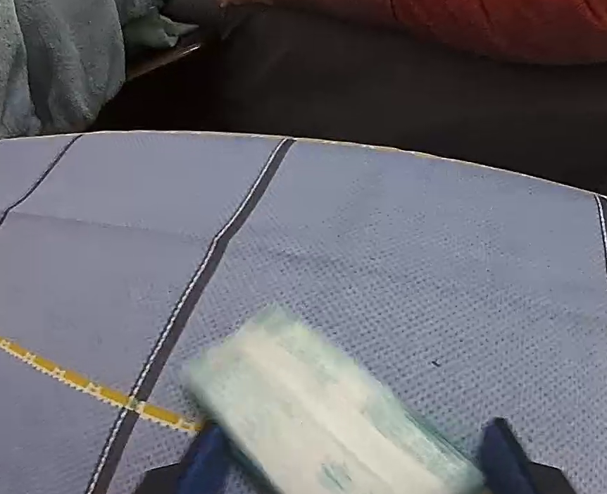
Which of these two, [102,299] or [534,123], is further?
[534,123]

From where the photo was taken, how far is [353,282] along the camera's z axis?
0.158m

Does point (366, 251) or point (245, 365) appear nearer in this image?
point (245, 365)

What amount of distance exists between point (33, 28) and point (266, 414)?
537 mm

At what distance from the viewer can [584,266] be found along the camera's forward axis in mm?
152

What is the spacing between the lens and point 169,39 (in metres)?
0.578

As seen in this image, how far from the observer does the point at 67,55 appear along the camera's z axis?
43.9 cm

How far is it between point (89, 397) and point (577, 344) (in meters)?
0.178

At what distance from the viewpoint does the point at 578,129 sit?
248 mm

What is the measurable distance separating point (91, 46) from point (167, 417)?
510 millimetres

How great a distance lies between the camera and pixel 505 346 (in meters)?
0.132

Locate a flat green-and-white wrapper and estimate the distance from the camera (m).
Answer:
[338, 457], 0.101 m

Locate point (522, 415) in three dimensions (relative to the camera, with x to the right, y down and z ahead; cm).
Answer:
(6.8, 5.1, 11.4)

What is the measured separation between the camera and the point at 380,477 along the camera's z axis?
9.6 centimetres

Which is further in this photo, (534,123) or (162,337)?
(534,123)

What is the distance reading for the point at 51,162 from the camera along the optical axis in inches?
10.43

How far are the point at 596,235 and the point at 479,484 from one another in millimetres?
130

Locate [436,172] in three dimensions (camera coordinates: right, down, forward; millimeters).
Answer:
(63, -37, 200)
